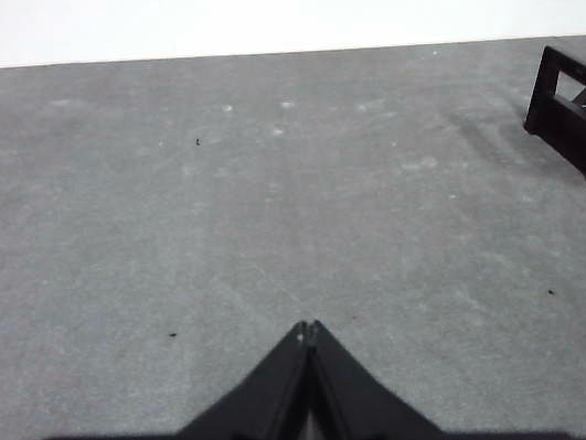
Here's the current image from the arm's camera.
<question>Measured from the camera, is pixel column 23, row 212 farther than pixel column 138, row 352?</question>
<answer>Yep</answer>
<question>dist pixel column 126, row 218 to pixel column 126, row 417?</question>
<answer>Around 17.4 centimetres</answer>
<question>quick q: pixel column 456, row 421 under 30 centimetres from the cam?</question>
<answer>Yep</answer>
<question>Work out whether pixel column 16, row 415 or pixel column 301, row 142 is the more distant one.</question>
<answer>Pixel column 301, row 142</answer>
